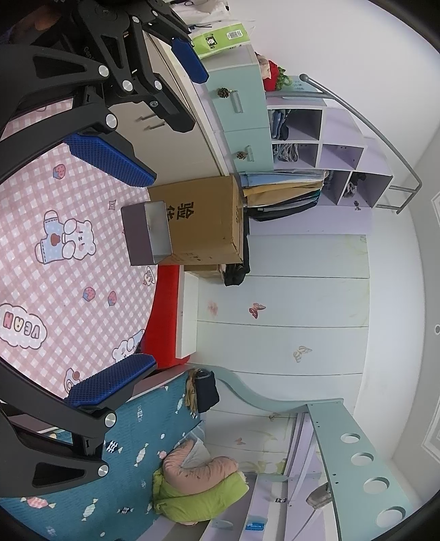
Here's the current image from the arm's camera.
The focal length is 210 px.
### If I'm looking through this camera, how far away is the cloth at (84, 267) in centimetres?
Looks like 33.5 cm.

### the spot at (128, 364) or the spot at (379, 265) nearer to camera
That's the spot at (128, 364).

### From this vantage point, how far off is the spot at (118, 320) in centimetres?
About 42.3 cm.

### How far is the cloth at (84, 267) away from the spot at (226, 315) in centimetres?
145.3 cm or so.

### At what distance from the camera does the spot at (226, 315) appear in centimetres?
I'd say 169.6 cm.

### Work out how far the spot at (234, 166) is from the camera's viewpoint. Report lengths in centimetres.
The camera is 118.3 cm from the spot at (234, 166).

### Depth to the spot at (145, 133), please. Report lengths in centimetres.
It's about 80.6 cm away.

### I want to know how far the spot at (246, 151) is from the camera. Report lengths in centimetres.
It's roughly 104.5 cm from the lens.

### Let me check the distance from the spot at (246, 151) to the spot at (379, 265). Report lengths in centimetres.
They're about 143.4 cm apart.

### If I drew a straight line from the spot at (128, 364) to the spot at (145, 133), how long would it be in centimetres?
I get 104.4 cm.

